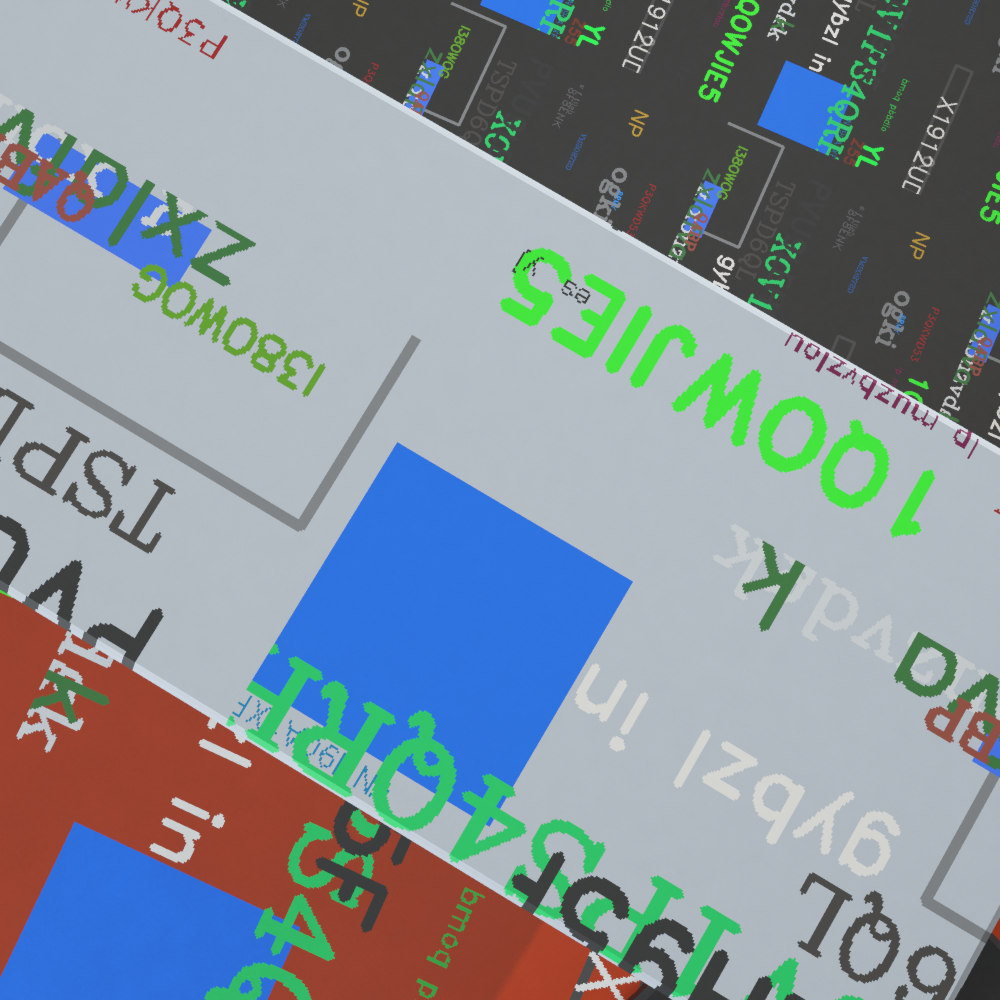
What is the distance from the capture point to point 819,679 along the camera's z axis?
129 mm

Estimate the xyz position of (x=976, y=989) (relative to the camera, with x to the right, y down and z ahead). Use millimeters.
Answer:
(132, 136, 413)

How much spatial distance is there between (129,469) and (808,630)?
6.1 cm

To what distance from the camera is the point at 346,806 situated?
0.43m

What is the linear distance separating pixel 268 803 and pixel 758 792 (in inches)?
12.59

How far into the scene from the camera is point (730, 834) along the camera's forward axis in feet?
0.42

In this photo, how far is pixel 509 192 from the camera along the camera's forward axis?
13.4cm

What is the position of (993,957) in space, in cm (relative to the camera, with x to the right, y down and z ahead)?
(13.7, 12.7, 41.4)

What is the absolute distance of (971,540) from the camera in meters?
0.13

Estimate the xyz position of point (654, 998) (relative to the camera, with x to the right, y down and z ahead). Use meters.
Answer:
(0.043, 0.138, 0.412)

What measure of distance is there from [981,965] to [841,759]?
0.32 meters

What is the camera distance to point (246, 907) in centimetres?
42.5

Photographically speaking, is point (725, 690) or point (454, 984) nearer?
point (725, 690)

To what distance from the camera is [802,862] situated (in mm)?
127

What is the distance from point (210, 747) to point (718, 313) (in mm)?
327

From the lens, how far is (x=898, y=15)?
1.18 m

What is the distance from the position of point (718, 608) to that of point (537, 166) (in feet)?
3.52

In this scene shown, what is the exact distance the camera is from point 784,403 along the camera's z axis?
13.2cm

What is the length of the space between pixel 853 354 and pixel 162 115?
1062 mm

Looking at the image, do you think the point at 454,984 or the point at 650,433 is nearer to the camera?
the point at 650,433
